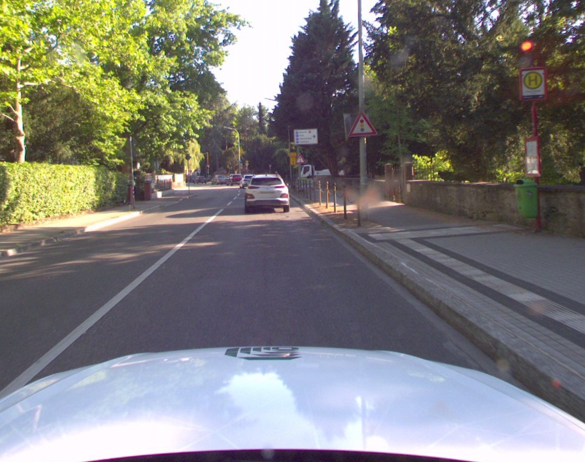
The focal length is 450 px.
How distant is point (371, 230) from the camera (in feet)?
35.0

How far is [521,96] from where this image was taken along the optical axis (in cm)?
879

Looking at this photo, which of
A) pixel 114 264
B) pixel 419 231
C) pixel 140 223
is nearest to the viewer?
pixel 114 264

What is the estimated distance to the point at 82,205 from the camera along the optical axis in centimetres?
1822

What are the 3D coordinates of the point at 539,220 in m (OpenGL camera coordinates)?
(4.74, 0.24, -9.22)

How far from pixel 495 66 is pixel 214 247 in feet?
32.0

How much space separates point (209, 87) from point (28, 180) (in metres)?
23.8

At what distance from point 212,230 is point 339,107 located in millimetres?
25900

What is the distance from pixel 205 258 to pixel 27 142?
17205mm

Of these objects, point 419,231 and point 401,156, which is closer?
point 419,231

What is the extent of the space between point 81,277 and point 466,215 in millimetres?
9822

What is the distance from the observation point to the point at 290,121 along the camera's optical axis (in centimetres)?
4014

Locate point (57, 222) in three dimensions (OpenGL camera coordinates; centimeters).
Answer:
(-818, 29, -1507)

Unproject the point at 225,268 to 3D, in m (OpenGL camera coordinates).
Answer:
(-1.12, -0.58, -7.38)

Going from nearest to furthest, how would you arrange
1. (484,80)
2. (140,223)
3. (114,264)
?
1. (114,264)
2. (484,80)
3. (140,223)

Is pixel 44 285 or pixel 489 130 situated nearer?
pixel 44 285

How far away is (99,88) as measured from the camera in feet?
68.0

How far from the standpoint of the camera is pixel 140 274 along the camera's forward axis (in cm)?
691

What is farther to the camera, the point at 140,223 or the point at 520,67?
the point at 140,223

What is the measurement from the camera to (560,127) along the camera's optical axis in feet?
36.0

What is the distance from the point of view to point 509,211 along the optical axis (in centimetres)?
1045

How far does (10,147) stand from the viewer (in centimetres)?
2161

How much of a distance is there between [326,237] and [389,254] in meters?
3.29
